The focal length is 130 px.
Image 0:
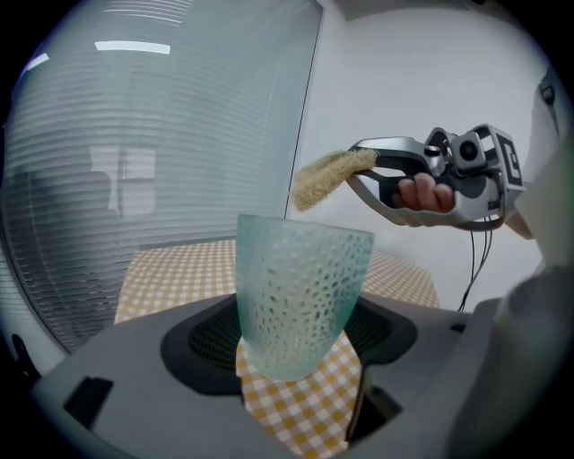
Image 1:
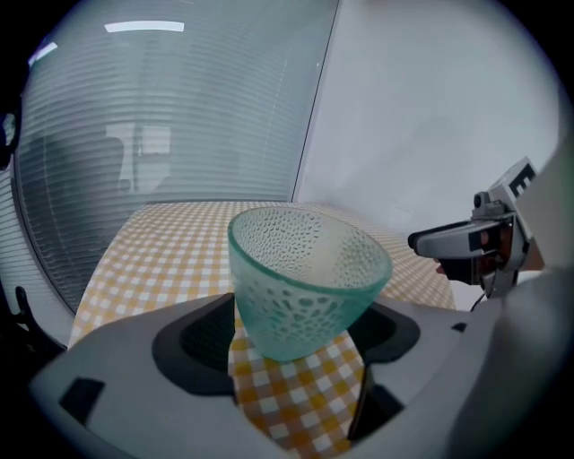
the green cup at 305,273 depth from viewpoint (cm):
9.8
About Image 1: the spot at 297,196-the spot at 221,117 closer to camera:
spot at 221,117
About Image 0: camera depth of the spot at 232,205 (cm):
44.2
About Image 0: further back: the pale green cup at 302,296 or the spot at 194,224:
spot at 194,224
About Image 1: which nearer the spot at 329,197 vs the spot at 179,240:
spot at 179,240
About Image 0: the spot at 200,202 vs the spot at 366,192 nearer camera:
spot at 366,192
